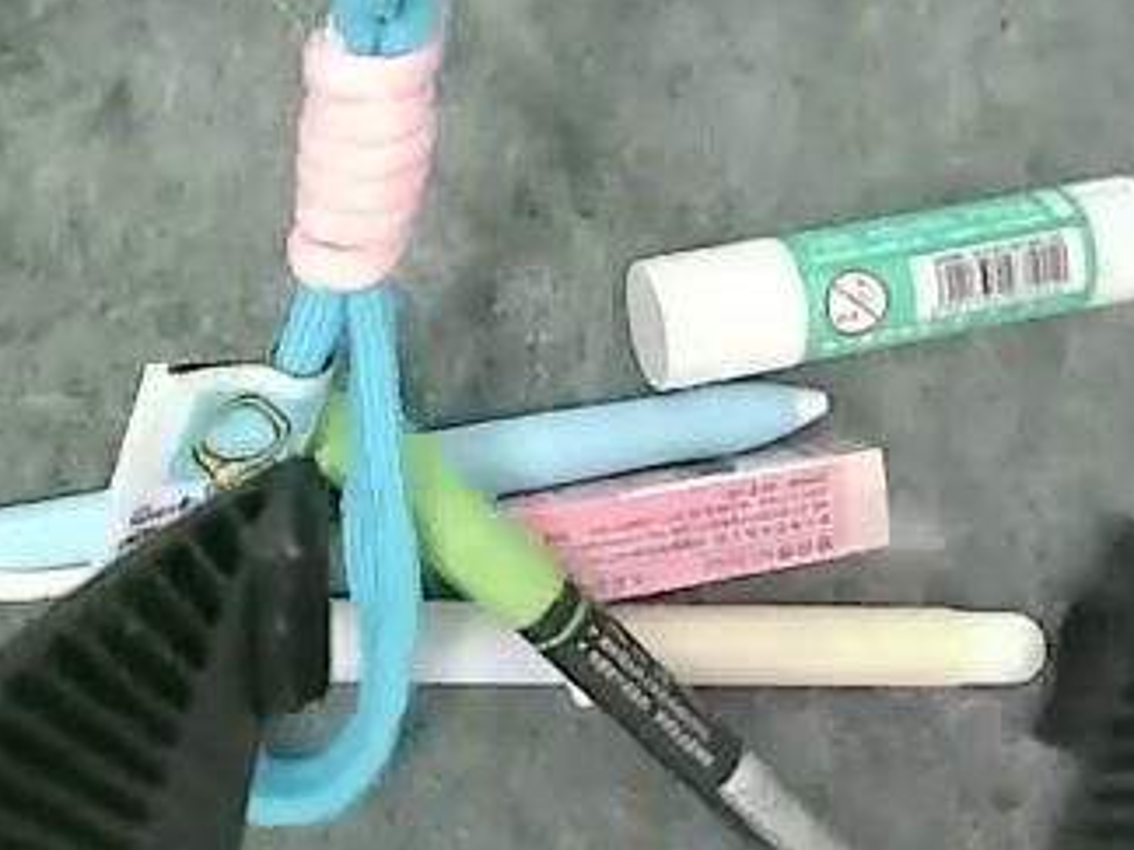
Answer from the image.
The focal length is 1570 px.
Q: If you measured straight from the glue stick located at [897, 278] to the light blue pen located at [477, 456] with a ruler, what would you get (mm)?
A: 68 millimeters
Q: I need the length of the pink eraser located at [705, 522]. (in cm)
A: 5.3 centimeters
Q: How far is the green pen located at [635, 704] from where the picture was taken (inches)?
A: 9.2 inches
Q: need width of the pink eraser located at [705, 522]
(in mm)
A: 17 millimeters
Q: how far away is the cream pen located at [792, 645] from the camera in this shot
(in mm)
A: 241 millimeters
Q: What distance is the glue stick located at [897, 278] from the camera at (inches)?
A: 9.3 inches
